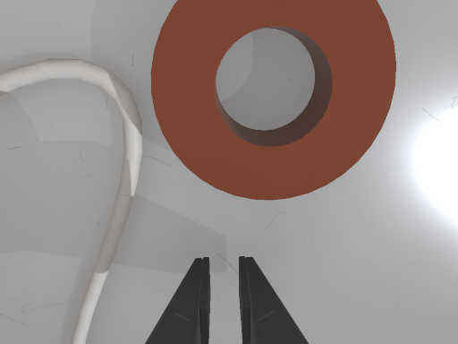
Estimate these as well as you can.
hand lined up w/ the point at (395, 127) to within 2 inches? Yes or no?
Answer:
no
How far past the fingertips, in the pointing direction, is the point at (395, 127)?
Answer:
0.7 centimeters
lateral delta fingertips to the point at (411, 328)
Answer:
right: 8.2 centimeters
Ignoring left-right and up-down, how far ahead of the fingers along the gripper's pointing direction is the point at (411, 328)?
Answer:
0.7 centimeters
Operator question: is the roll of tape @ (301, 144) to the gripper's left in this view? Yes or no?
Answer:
no
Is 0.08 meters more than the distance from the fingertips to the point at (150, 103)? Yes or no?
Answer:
yes
